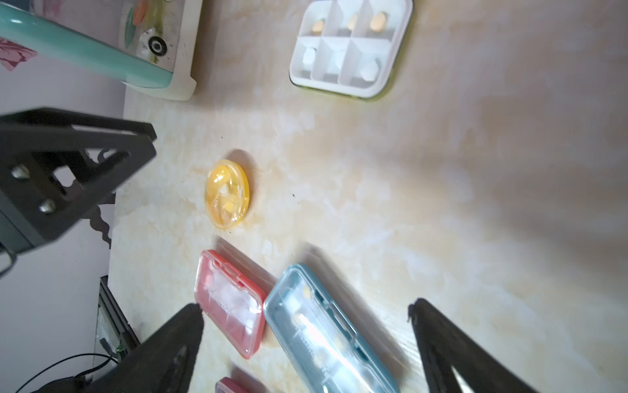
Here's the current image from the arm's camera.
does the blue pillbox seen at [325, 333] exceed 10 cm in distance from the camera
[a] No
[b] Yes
[b]

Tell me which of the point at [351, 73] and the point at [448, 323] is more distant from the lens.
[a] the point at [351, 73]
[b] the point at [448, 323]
[a]

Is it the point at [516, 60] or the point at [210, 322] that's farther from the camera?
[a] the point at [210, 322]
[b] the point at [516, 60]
[a]

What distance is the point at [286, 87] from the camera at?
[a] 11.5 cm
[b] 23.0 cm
[b]

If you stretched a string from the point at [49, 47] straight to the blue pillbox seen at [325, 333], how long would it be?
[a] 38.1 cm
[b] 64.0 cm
[a]

